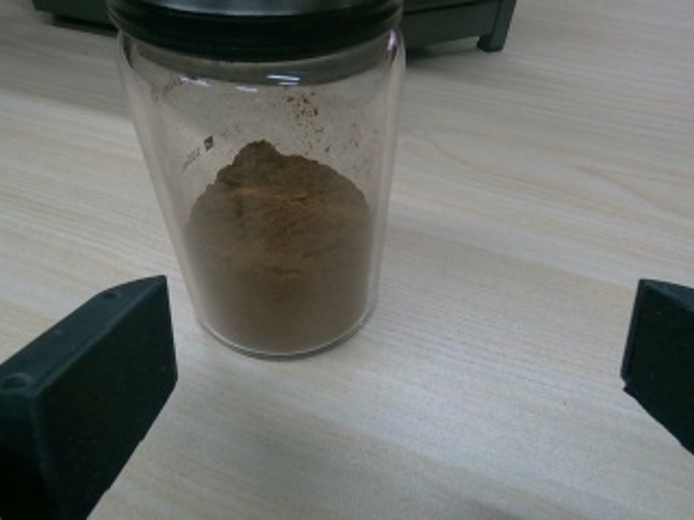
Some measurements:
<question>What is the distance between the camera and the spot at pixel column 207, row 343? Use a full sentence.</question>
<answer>The spot at pixel column 207, row 343 lies at roughly 189 millimetres from the camera.</answer>
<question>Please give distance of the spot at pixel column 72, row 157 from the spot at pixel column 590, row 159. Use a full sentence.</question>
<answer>Measured in 3D, the distance from the spot at pixel column 72, row 157 to the spot at pixel column 590, row 159 is 312 millimetres.</answer>
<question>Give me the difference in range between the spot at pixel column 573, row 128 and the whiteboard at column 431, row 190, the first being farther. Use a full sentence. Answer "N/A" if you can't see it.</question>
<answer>N/A</answer>
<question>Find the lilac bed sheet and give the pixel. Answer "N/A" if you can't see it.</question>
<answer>N/A</answer>
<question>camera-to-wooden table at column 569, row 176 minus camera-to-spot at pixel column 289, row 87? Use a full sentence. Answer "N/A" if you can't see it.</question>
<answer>Measured from the camera, the wooden table at column 569, row 176 sits behind the spot at pixel column 289, row 87 by 164 millimetres.</answer>
